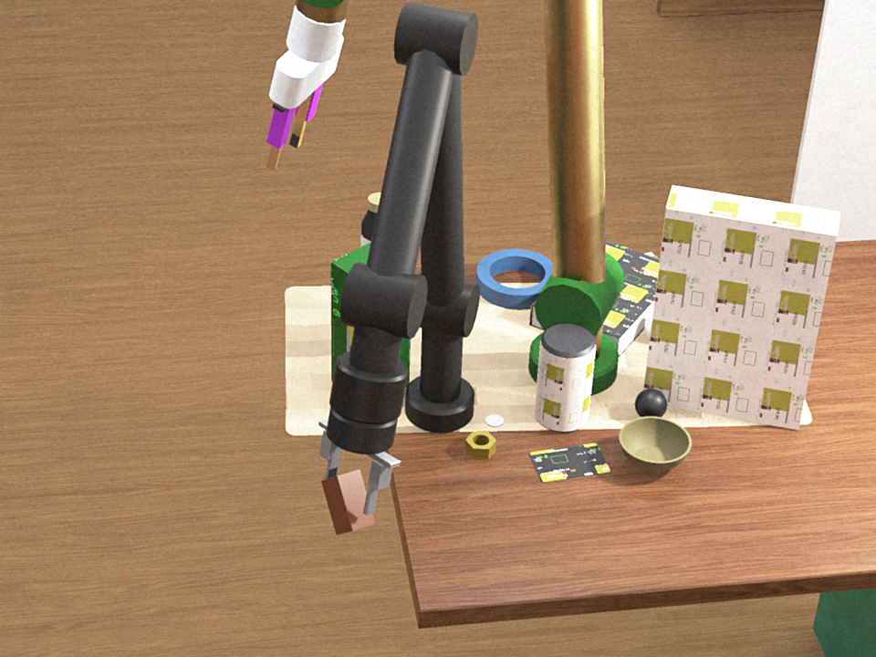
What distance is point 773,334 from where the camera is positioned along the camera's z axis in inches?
84.12

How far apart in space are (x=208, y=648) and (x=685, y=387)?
1.12m

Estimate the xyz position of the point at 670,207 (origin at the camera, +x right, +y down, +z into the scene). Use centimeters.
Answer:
(26.8, -14.0, 207.3)

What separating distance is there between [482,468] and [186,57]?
2.72 meters

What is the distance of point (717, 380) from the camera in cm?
219.6

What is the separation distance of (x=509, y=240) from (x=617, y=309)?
5.411 ft

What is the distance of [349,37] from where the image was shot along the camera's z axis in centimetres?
473.7

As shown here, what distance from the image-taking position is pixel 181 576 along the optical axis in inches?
122.27

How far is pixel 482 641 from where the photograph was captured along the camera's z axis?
3003 mm

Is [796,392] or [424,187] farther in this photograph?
[796,392]

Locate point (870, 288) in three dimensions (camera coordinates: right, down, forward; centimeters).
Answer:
(59.4, -5.4, 246.3)

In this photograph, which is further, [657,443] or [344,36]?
[344,36]

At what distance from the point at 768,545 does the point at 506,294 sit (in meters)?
0.53

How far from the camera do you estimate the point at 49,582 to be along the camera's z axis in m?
3.08

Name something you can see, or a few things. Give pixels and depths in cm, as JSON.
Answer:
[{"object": "nut", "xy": [480, 445], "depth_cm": 214.2}, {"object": "box", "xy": [738, 305], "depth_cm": 212.5}]

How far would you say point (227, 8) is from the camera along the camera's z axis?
4.85 metres

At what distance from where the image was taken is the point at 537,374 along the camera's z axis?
2.25 meters

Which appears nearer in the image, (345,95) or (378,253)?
(378,253)
